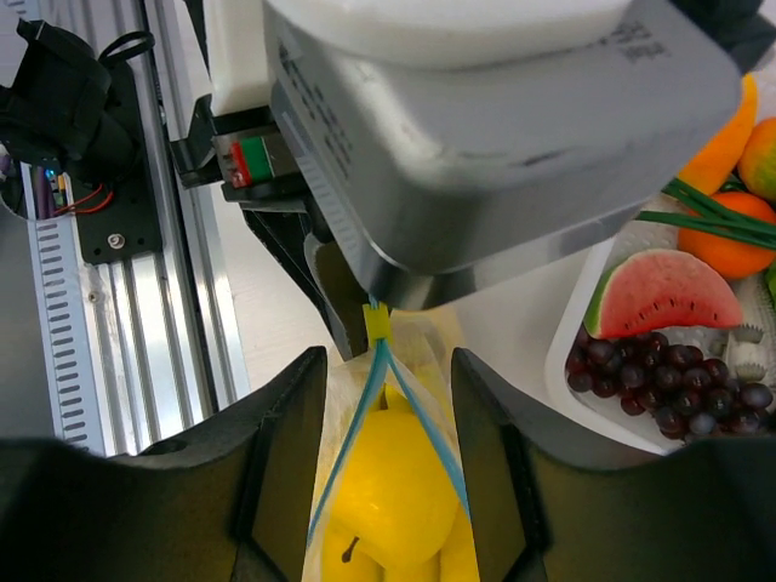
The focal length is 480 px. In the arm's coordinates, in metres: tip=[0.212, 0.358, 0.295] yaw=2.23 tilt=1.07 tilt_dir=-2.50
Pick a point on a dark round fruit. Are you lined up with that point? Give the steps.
Dark round fruit: pixel (718, 405)
Where the gripper would land if lowered straight down: (387, 357)
Error right in the picture: about 0.253 m
Error up in the picture: about -0.023 m
Picture right, in the arm's axes = (cos(yaw), sin(yaw)) = (cos(2.23), sin(2.23)) = (-0.612, 0.790)
Picture up, in the arm's axes = (-sin(yaw), cos(yaw)) = (-0.790, -0.612)
Move = error right * picture right + error up * picture up = 0.253 * (-0.612, 0.790) + (-0.023) * (-0.790, -0.612) = (-0.137, 0.214) m
Goal = tip + move = (0.212, 0.358) + (-0.137, 0.214) = (0.075, 0.572) m
Length of the move = sqrt((-0.137)^2 + 0.214^2) = 0.254 m
Lined up (within 0.02 m)? 0.254 >= 0.02, so no
